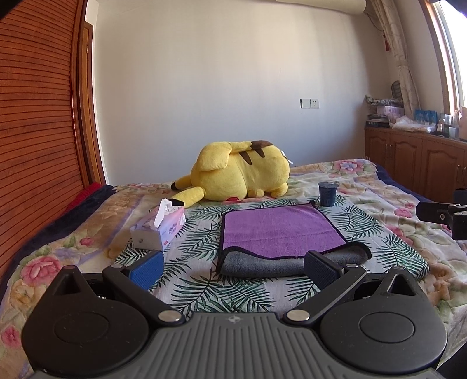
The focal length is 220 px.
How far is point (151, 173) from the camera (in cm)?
171.4
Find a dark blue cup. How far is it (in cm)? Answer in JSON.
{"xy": [328, 188], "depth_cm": 58.4}
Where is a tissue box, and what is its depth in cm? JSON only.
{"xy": [146, 238], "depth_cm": 44.3}
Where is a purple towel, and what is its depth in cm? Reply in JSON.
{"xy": [281, 232], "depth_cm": 48.3}
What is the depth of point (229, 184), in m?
0.739
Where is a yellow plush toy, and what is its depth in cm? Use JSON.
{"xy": [250, 169], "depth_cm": 76.1}
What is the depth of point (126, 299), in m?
0.069
